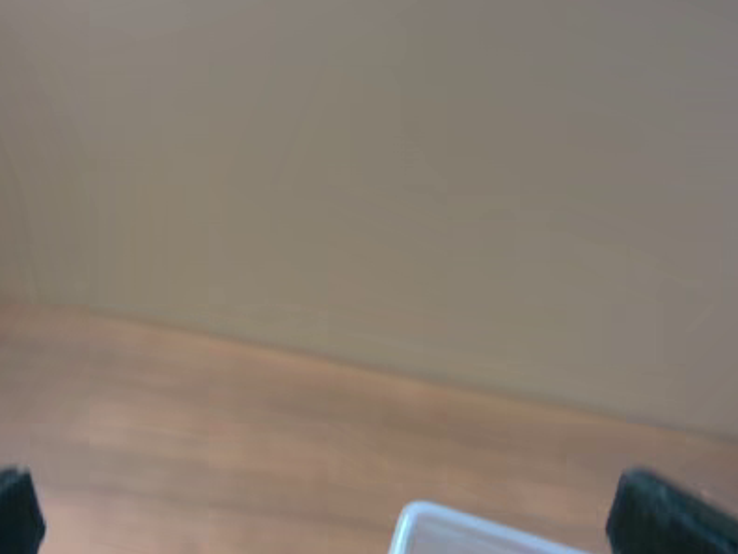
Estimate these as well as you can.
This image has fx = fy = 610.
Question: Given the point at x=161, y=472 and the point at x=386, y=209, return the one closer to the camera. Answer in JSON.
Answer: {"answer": "point at x=161, y=472"}

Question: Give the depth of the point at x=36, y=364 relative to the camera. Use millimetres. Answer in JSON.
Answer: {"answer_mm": 617}

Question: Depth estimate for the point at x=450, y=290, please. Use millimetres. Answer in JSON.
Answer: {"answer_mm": 691}

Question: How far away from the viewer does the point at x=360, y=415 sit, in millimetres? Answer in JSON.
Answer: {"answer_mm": 666}

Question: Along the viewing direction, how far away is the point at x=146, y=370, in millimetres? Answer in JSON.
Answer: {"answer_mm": 651}

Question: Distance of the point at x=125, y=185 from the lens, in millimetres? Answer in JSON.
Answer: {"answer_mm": 634}

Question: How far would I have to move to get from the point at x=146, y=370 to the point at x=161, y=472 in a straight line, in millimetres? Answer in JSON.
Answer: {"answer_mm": 149}

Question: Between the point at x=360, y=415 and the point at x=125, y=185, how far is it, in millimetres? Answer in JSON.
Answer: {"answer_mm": 356}

